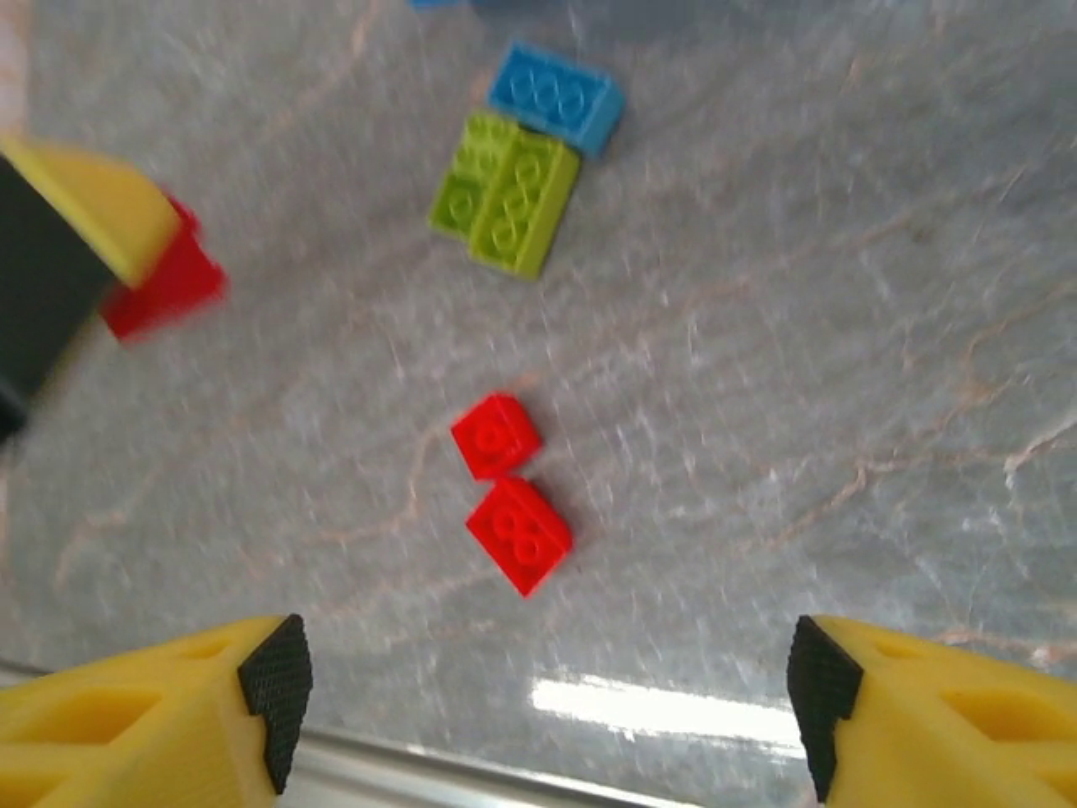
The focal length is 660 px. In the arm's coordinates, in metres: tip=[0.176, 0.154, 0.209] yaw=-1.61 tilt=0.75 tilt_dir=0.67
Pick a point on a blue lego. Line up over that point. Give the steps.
Blue lego: at (556, 96)
Spot straight below the gripper: (804, 524)
Error right in the image ~ -0.101 m
Error up in the image ~ 0.197 m
Image right, in the arm's axes = (cos(yaw), sin(yaw)) = (cos(-1.61), sin(-1.61)) = (-0.039, -0.999)
Image up, in the arm's axes = (-sin(yaw), cos(yaw)) = (0.999, -0.039)
Move = error right * image right + error up * image up = -0.101 * (-0.039, -0.999) + 0.197 * (0.999, -0.039) = (0.201, 0.093) m
New position = tip + move = (0.176, 0.154) + (0.201, 0.093) = (0.377, 0.247) m
Length of the move = sqrt(0.201**2 + 0.093**2) = 0.221 m
Lined up already (within 0.02 m)? 0.221 >= 0.02, so no
